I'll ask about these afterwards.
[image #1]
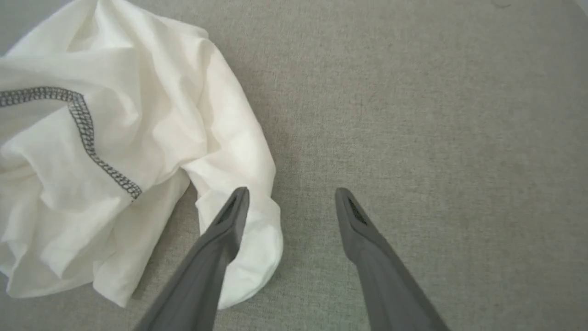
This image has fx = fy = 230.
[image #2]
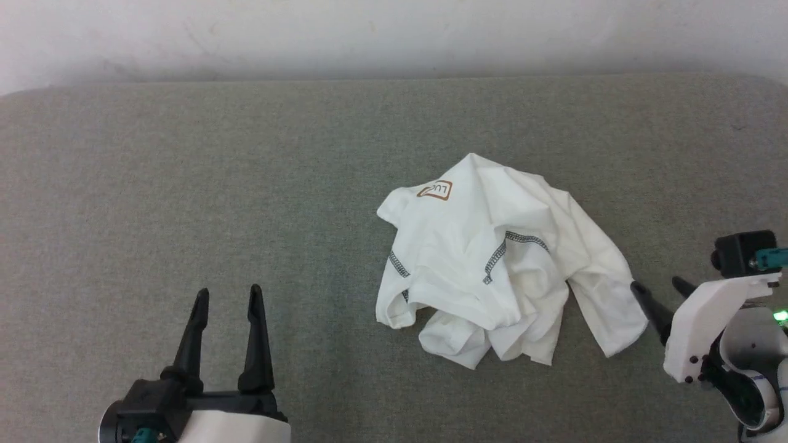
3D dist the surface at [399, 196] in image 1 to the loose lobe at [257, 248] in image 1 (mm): 96
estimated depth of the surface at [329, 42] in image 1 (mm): 194
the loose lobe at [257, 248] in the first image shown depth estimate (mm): 119
